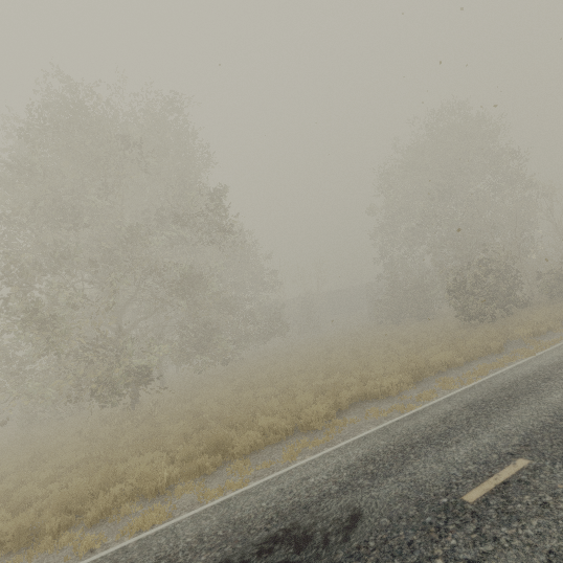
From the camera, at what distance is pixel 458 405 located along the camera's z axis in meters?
8.81

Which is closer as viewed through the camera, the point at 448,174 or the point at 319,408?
the point at 319,408

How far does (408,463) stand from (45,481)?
34.2ft

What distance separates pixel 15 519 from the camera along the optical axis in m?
7.57

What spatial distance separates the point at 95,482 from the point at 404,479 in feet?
25.4

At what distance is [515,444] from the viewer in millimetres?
6212

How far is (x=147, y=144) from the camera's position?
67.9ft

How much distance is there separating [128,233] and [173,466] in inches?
422

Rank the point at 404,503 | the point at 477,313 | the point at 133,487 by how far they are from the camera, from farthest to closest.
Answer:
1. the point at 477,313
2. the point at 133,487
3. the point at 404,503

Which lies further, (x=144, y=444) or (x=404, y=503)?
(x=144, y=444)

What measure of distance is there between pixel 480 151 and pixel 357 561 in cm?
3262

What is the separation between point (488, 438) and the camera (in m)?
6.65

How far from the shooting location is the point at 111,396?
1615 centimetres

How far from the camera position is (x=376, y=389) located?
11.8m

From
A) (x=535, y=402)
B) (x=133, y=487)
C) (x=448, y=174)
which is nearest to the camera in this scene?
(x=535, y=402)

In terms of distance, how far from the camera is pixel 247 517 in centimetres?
615

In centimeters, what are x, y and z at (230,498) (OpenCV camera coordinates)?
(-101, 438, 707)

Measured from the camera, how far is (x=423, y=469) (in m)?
6.17

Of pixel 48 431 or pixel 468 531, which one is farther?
pixel 48 431

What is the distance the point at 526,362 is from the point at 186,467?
36.1 ft

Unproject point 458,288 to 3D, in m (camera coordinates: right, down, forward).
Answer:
(10.27, 0.36, 19.14)

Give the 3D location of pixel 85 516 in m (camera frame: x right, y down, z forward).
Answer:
(-4.50, 5.38, 8.14)
